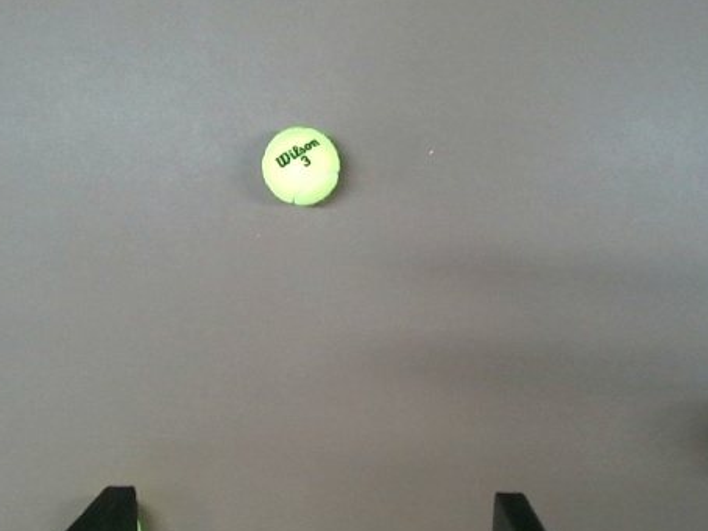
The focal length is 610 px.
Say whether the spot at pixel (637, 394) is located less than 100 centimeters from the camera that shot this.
Yes.
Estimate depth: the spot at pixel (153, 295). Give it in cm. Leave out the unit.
59.6
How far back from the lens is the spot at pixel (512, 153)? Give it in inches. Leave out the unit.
23.0
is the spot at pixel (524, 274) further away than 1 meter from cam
No.
